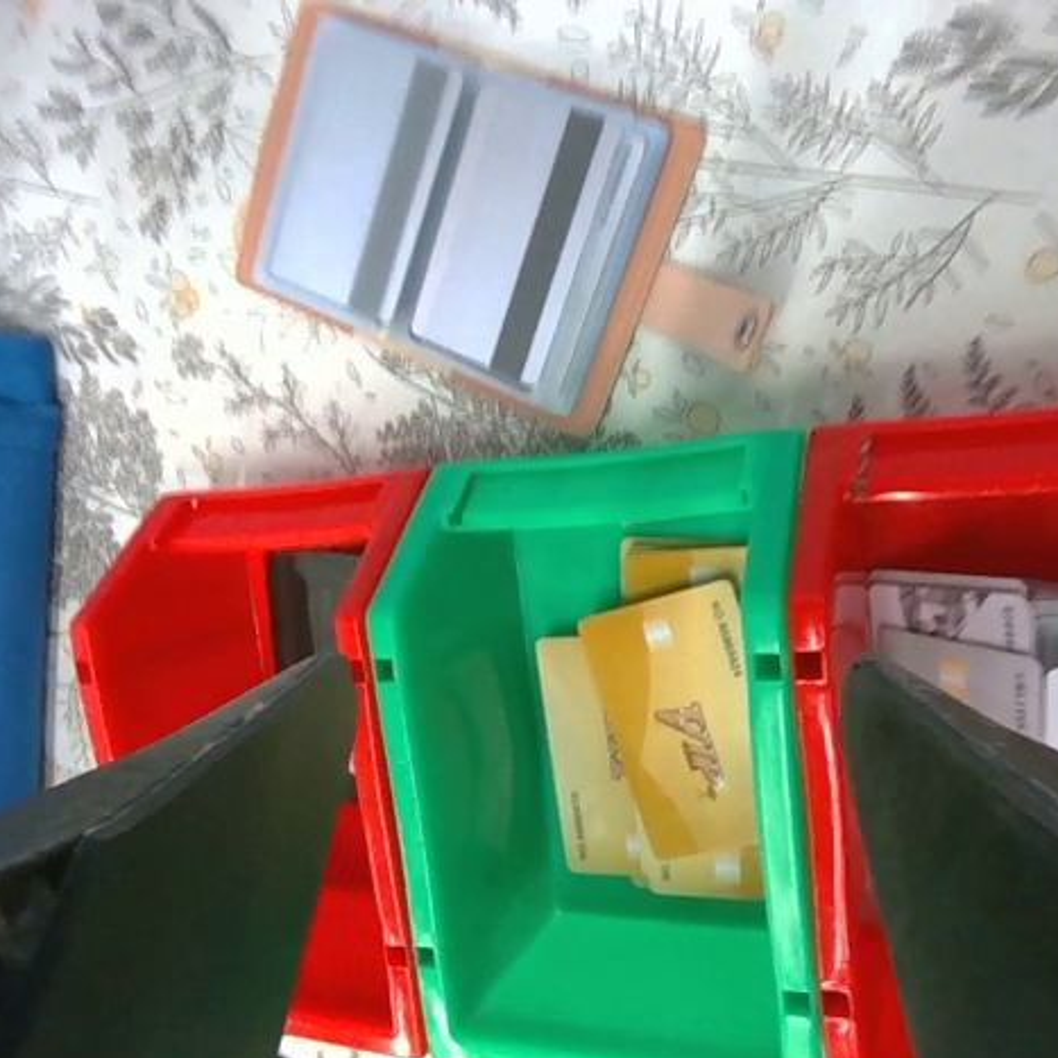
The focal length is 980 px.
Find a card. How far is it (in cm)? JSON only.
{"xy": [658, 644], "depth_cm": 31.5}
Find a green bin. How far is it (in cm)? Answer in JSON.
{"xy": [606, 984], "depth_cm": 30.7}
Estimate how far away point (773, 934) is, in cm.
24.8
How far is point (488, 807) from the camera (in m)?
0.321
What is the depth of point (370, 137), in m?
0.333
